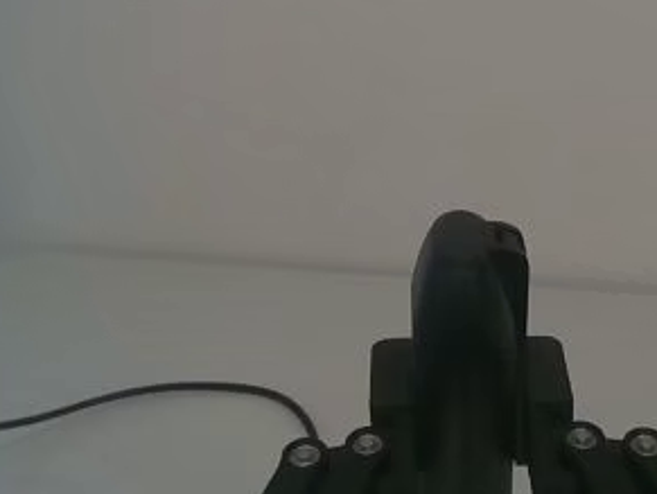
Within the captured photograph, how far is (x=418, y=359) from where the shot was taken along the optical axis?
0.151m

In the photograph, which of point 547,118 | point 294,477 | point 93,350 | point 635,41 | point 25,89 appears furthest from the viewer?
point 25,89

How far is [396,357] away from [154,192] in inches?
21.55

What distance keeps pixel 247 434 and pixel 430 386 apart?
343 millimetres

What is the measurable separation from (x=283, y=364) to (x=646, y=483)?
16.17 inches

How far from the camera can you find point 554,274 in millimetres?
558

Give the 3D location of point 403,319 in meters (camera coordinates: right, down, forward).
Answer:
(0.047, 0.044, 0.554)

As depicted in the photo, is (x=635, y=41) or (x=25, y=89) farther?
(x=25, y=89)

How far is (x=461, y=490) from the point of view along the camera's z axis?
0.489 feet

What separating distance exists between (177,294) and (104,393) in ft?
0.386

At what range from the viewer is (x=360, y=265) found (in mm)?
627

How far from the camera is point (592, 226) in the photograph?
0.531 metres

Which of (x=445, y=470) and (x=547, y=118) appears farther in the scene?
(x=547, y=118)

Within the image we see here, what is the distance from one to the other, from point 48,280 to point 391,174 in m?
0.303

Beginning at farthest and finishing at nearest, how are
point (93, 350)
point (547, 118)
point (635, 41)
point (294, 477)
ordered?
point (93, 350) → point (547, 118) → point (635, 41) → point (294, 477)

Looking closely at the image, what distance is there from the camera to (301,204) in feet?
2.053

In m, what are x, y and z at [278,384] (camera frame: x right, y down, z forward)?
(-0.027, 0.077, 0.515)

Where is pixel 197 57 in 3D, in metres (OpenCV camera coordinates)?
(-0.087, -0.129, 0.608)

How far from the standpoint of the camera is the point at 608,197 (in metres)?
0.518

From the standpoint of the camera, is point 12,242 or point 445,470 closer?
point 445,470

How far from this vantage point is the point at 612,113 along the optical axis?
1.617ft

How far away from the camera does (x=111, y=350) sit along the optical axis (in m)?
0.595

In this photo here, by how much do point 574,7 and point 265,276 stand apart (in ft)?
0.964
